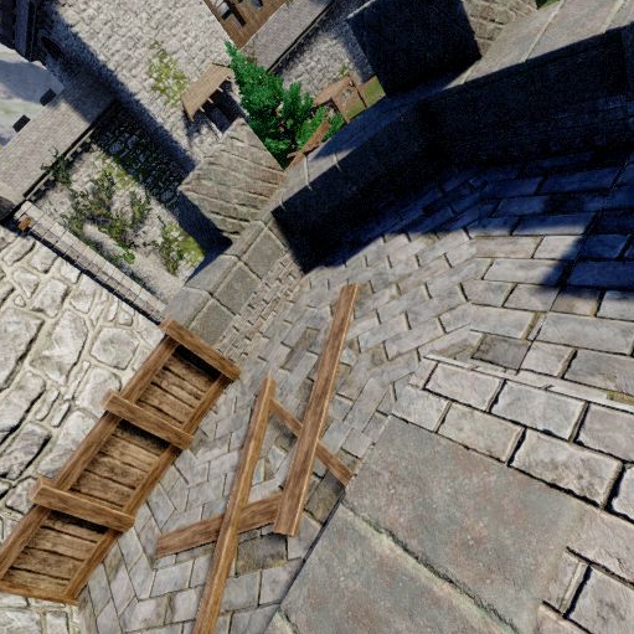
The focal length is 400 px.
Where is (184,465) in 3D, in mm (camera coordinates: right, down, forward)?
(-1696, 1911, 4915)

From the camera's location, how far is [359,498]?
203 cm

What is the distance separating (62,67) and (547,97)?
4028 cm

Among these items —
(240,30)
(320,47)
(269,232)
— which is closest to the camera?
(269,232)

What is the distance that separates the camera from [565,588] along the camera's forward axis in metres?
1.37

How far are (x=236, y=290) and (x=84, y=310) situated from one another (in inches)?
133

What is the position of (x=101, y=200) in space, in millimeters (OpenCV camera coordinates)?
(-17193, -9146, 31806)

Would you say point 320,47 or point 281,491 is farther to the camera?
point 320,47

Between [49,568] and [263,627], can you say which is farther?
[49,568]

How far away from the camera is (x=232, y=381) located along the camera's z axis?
17.9ft

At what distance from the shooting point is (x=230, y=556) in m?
3.56

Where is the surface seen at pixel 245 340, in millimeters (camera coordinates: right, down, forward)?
(-1019, 351, 5554)

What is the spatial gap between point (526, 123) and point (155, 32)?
35160 millimetres

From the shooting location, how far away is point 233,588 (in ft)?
11.0

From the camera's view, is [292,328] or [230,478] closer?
[230,478]

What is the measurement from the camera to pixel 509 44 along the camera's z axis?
13.7ft

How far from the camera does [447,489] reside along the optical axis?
5.90 ft

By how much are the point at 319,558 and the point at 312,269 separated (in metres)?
4.48

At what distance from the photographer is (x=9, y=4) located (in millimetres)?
27292

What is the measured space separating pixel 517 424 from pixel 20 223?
8.69 metres

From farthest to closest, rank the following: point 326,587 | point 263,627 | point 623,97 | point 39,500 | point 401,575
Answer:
point 39,500
point 623,97
point 263,627
point 326,587
point 401,575

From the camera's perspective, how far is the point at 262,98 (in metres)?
18.0

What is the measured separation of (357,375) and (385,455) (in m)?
2.01
